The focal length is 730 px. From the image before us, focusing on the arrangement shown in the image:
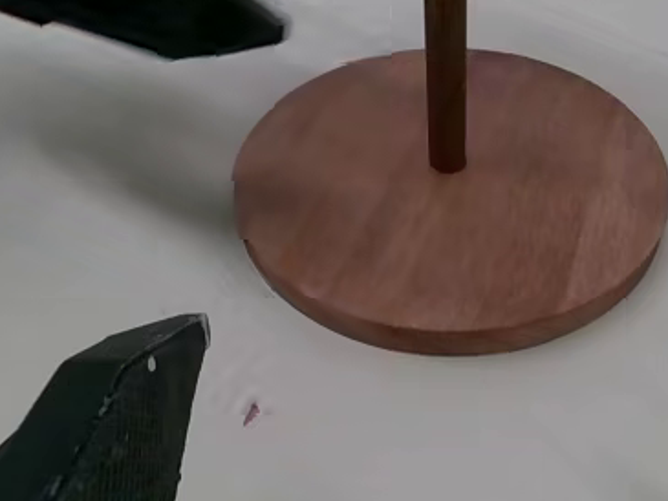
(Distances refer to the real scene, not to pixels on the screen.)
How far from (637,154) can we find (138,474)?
0.683 feet

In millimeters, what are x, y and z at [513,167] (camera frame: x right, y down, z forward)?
(59, -27, 236)

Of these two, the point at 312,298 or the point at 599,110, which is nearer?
the point at 312,298

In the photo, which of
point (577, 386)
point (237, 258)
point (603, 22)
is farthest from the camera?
point (603, 22)

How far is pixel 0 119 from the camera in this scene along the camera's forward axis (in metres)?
0.293

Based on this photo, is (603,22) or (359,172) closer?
(359,172)

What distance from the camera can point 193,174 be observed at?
0.262 meters

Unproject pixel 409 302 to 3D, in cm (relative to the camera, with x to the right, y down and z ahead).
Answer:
(2.1, 1.5, 20.1)

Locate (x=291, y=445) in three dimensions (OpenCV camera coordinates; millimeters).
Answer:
(-11, 49, 183)

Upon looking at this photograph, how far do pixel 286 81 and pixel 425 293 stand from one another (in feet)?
0.433

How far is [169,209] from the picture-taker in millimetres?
250

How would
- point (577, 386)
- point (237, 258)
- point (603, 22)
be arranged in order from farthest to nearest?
point (603, 22) > point (237, 258) > point (577, 386)

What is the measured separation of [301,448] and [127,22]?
109 millimetres

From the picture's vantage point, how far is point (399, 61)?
283 mm

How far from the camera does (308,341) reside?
20.7cm

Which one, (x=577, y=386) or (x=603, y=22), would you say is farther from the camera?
(x=603, y=22)

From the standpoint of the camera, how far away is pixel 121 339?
90 mm

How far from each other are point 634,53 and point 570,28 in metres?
0.031

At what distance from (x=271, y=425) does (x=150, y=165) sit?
12.0cm

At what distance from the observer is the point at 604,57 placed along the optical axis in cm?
29.1

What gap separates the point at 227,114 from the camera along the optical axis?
0.285 meters

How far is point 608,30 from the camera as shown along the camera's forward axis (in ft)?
1.001

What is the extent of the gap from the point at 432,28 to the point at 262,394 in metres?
0.112
